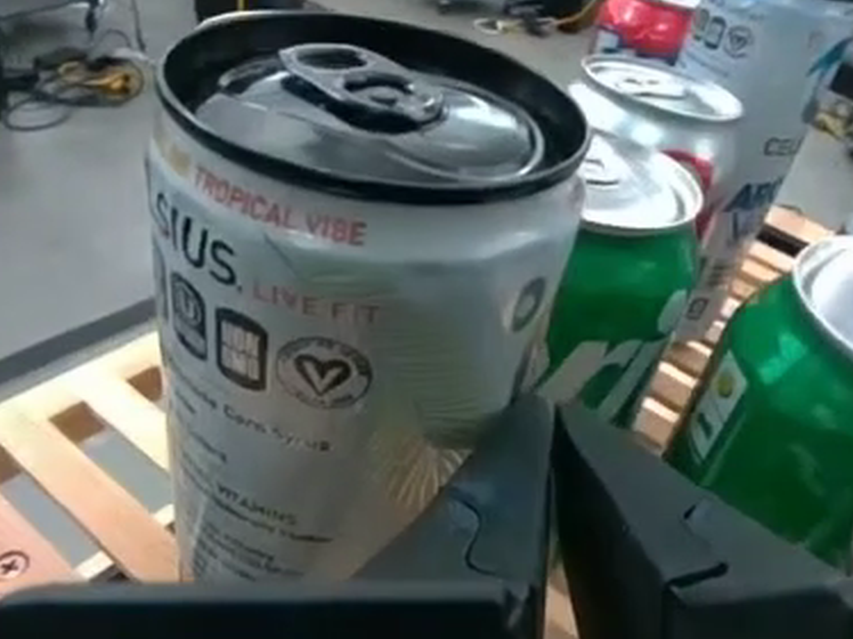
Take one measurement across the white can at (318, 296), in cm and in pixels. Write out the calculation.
Actual size ≈ 5.9 cm
Edges: (156, 296), (555, 296)
Size in the image = 555 - 156 = 399 px
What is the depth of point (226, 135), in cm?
9.3
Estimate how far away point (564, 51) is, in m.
3.951
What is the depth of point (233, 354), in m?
0.105
